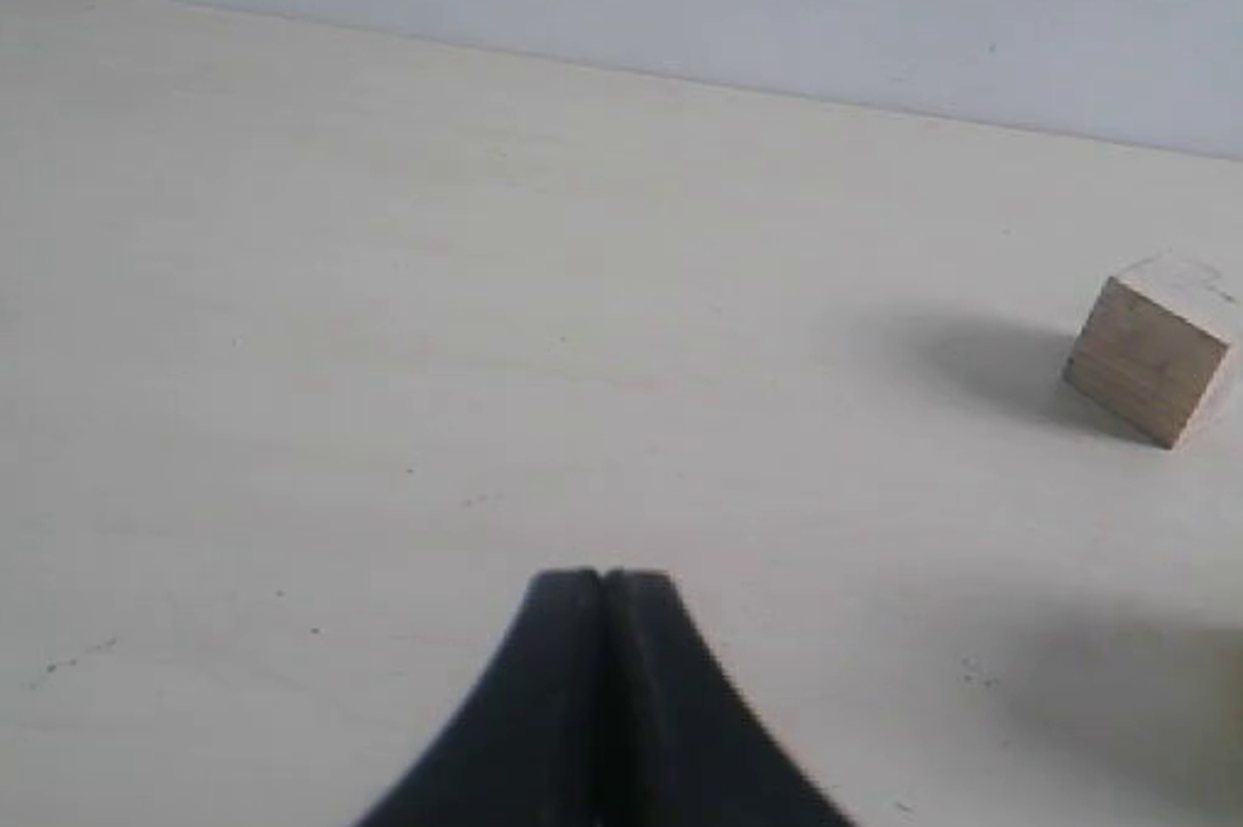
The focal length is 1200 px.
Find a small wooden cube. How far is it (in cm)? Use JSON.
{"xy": [1168, 351], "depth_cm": 44.6}
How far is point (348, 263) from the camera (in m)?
0.476
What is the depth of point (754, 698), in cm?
33.4
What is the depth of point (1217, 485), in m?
0.443
